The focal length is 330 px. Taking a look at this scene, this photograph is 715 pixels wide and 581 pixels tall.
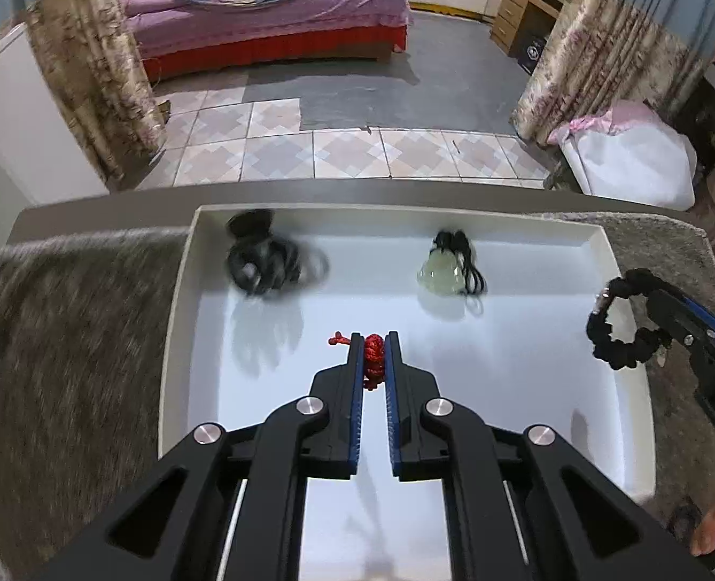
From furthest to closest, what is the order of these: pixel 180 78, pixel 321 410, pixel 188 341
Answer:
pixel 180 78, pixel 188 341, pixel 321 410

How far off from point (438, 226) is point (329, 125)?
136.1 centimetres

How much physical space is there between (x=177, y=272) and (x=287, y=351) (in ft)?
0.337

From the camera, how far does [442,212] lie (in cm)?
22.2

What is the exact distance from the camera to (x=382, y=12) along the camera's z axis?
1.309 m

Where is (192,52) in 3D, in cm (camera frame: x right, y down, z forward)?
(-99.2, -134.7, 137.2)

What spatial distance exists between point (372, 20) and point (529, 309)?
6.089ft

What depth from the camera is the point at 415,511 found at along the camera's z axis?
170mm

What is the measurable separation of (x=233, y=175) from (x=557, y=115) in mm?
1519

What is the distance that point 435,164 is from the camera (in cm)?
131.8

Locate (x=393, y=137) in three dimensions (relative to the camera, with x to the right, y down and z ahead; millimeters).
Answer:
(156, -689, 1372)

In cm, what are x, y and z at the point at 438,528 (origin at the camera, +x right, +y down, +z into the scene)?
(4.8, 15.3, 16.5)

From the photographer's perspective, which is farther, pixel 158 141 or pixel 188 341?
pixel 158 141

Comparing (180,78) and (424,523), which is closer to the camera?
(424,523)

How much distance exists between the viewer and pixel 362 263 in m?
0.235

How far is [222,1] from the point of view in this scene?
44.31 inches

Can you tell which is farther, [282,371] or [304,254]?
[304,254]

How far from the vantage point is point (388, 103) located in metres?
1.486

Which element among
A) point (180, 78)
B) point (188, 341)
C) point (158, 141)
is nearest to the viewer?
point (188, 341)

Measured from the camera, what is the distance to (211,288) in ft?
0.716

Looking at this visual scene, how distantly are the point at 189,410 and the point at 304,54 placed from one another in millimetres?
1988

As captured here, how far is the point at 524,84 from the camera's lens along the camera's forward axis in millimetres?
1789

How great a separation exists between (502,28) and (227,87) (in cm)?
228.0
